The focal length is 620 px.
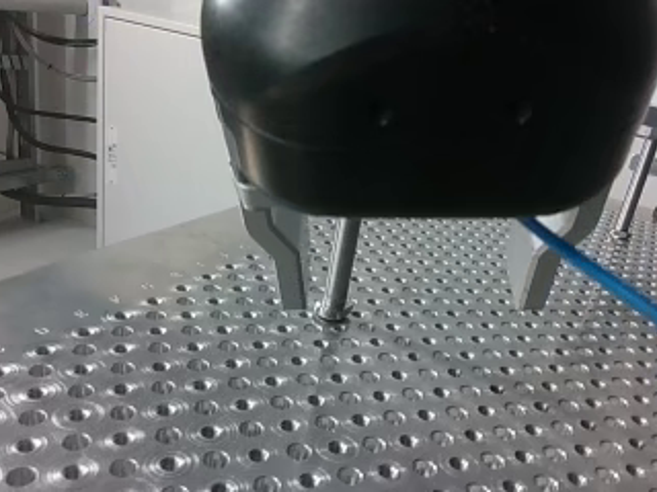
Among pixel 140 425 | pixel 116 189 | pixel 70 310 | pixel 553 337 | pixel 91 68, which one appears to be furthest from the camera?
pixel 91 68

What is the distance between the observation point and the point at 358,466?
0.700ft

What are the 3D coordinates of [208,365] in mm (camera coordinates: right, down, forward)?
(-49, 49, 258)

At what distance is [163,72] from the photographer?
1.499 m

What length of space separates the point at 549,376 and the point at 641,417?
43 mm

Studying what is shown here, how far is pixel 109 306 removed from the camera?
0.292 metres

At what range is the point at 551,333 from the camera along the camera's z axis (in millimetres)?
336

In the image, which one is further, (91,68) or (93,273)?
(91,68)

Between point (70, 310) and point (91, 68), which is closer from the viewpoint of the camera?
point (70, 310)

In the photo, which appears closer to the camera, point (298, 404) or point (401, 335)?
point (298, 404)

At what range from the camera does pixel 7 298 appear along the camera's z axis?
28.5cm

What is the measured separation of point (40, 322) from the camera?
270 mm

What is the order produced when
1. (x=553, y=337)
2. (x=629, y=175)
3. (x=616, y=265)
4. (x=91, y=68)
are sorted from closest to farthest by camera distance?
(x=553, y=337) < (x=616, y=265) < (x=629, y=175) < (x=91, y=68)

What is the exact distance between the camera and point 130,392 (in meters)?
0.234

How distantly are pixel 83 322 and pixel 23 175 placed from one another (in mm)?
1851

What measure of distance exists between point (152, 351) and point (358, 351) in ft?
0.294

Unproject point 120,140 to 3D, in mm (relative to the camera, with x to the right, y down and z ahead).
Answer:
(-522, -265, 1618)

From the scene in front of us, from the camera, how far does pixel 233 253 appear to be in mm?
371

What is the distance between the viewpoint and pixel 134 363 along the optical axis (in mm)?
251

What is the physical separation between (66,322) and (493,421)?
0.184m

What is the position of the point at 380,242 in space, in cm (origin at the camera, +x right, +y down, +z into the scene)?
(3.6, -0.2, 42.9)

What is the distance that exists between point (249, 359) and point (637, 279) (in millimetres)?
310

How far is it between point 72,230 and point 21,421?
1.921 m
